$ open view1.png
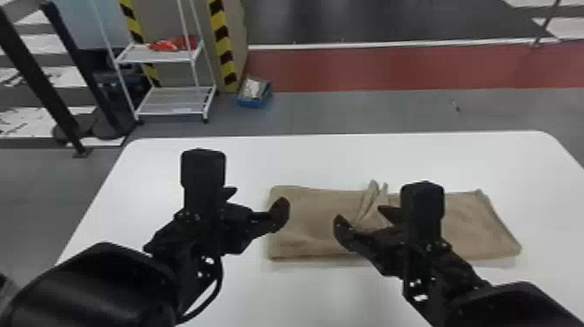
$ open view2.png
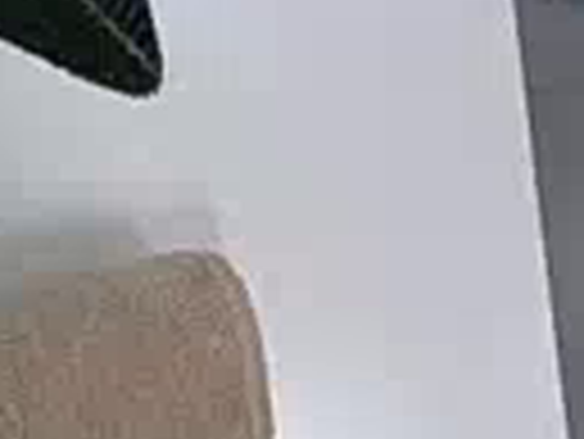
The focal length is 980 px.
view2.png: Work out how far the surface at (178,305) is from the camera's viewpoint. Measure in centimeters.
32.8 centimeters.
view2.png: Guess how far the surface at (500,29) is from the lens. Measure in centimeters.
48.4 centimeters.
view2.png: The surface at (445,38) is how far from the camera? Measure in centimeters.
45.6 centimeters.
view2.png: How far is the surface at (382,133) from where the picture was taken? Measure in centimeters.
42.8 centimeters.
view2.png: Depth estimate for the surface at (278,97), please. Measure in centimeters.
39.1 centimeters.
